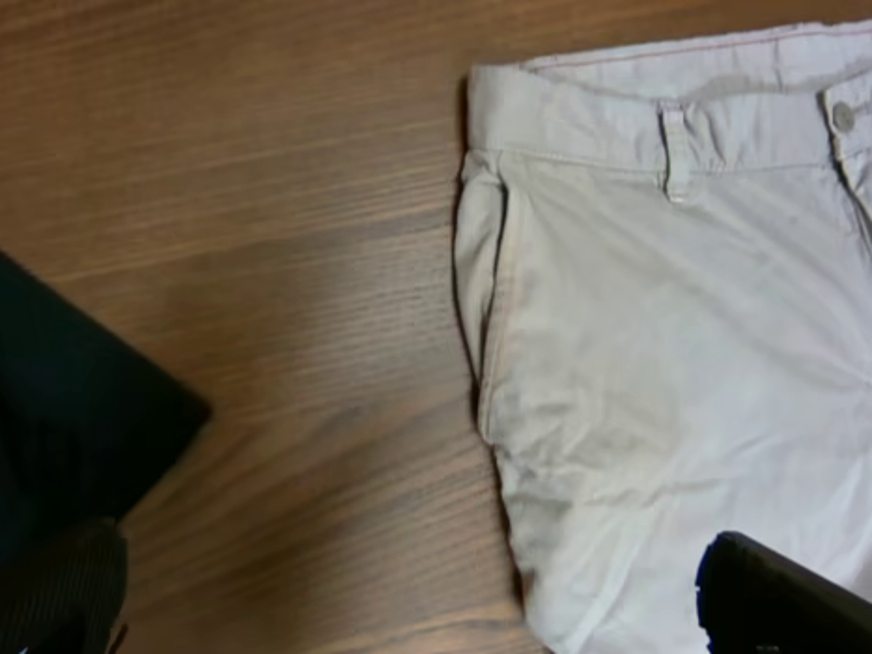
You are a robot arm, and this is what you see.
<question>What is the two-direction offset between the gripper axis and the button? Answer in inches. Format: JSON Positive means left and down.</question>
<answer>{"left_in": -9.9, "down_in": -1.4}</answer>
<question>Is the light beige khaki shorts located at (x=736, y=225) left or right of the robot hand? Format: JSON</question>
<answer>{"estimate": "right"}</answer>
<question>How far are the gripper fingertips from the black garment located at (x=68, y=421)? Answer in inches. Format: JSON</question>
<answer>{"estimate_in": 10.3}</answer>
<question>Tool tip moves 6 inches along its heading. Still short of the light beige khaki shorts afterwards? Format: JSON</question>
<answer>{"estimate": true}</answer>
